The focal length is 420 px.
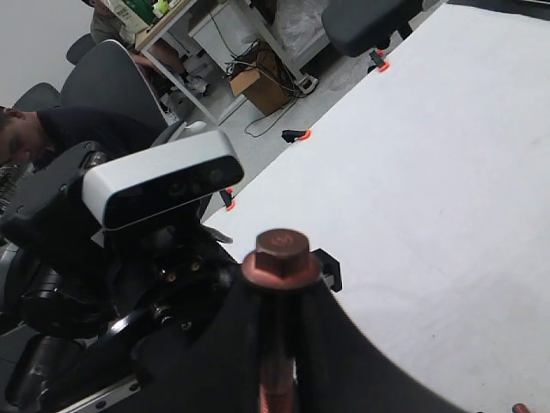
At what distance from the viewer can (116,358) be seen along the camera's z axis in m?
0.188

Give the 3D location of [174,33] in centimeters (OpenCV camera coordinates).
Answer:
(-86.4, -126.0, 347.0)

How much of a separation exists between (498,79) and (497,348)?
31.1 cm

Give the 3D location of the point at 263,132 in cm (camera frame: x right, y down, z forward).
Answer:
(-9.5, -33.4, 252.6)

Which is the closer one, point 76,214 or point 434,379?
point 76,214

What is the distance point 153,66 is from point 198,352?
137.83 inches

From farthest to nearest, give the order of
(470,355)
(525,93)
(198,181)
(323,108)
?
(323,108) > (525,93) > (470,355) > (198,181)

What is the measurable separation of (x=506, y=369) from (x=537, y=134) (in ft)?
0.745

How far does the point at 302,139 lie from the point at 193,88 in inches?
118.64

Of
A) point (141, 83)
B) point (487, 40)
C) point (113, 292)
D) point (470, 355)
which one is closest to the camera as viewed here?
point (113, 292)

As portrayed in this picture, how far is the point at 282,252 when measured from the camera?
10.0 cm

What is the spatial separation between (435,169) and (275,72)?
2126 millimetres

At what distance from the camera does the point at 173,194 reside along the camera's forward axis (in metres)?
0.193

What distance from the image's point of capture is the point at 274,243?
104mm

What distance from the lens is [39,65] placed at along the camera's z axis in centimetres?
334.1

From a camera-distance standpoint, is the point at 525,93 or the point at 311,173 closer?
the point at 525,93

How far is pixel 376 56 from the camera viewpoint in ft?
2.224

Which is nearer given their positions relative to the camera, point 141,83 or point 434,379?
point 434,379

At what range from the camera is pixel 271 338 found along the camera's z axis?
0.347 feet

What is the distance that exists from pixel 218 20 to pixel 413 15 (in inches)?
60.41

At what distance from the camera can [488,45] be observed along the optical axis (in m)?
0.537

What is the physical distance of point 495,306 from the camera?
33.7 centimetres

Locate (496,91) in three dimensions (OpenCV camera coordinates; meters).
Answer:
(0.246, -0.108, 0.479)
